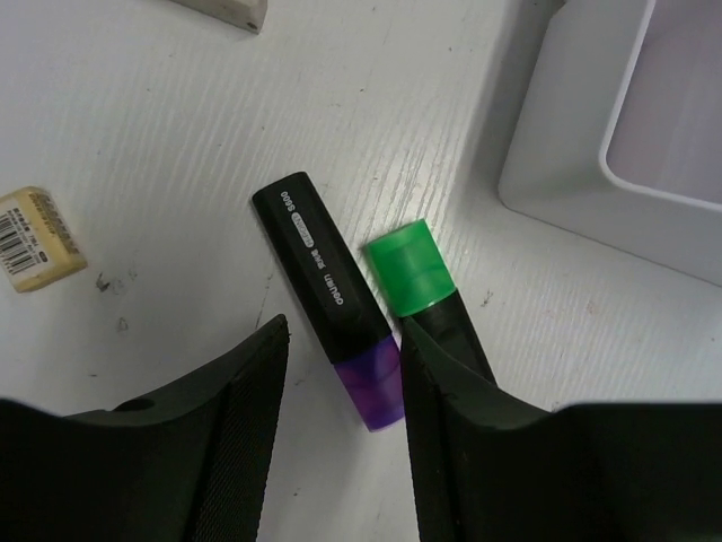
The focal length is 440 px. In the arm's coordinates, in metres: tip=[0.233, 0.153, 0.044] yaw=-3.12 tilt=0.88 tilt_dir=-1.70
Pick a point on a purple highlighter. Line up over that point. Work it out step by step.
Purple highlighter: pixel (346, 318)
Going straight down, the gripper lands at: (335, 319)
Gap right in the image ≈ 0.004 m
Gap up in the image ≈ 0.000 m
Image right, in the arm's axes = (cos(yaw), sin(yaw)) = (cos(-3.12), sin(-3.12)) = (-1.000, -0.022)
Image up, in the arm's axes = (-sin(yaw), cos(yaw)) = (0.022, -1.000)
Move = gap right × image right + gap up × image up = 0.004 × (-1.000, -0.022) + 0.000 × (0.022, -1.000) = (-0.004, 0.000) m
Target = tip + move = (0.233, 0.153) + (-0.004, 0.000) = (0.229, 0.153) m
Length of the move = √((-0.004)² + 0.000²) = 0.004 m
Lined up before moving (within 0.02 m)? 0.004 < 0.02, so yes
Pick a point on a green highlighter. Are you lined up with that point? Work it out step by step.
Green highlighter: pixel (414, 279)
Going straight down, the gripper lands at: (335, 319)
Gap right in the image ≈ 0.030 m
Gap up in the image ≈ 0.015 m
Image right, in the arm's axes = (cos(yaw), sin(yaw)) = (cos(-3.12), sin(-3.12)) = (-1.000, -0.022)
Image up, in the arm's axes = (-sin(yaw), cos(yaw)) = (0.022, -1.000)
Move = gap right × image right + gap up × image up = 0.030 × (-1.000, -0.022) + 0.015 × (0.022, -1.000) = (-0.030, -0.016) m
Target = tip + move = (0.233, 0.153) + (-0.030, -0.016) = (0.203, 0.137) m
Length of the move = √((-0.030)² + (-0.016)²) = 0.034 m
Lined up (within 0.02 m)? 0.034 ≥ 0.02, so no
